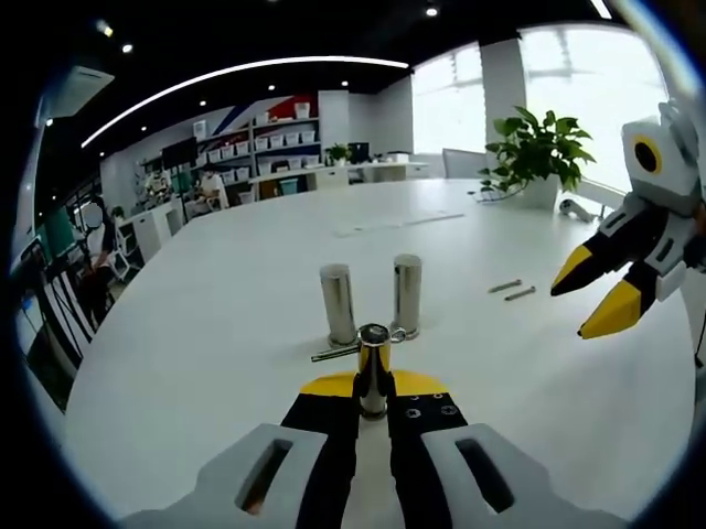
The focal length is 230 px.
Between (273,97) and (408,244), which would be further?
(273,97)

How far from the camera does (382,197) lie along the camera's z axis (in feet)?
2.284

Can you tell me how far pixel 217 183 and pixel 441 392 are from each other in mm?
4461

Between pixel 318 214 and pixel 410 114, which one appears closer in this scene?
pixel 318 214

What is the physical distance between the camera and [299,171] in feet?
10.126

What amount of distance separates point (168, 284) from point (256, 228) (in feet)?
0.828

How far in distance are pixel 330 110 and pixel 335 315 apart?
5.831 m

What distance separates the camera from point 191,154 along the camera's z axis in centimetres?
246.2

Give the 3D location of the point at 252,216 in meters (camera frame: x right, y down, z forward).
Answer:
(-0.331, -0.152, 0.598)

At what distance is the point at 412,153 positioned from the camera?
13.560 ft

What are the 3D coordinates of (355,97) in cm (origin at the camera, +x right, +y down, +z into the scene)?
(-30.5, -426.1, 463.2)

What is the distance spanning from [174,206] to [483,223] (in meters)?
3.987

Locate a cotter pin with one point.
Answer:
(332, 353)

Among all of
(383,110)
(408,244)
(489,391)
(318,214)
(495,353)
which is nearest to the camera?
(489,391)

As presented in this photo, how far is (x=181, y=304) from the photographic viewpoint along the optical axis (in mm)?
221

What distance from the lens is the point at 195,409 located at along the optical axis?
0.357ft

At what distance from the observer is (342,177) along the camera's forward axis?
272.5 cm

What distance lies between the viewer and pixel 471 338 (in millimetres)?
172
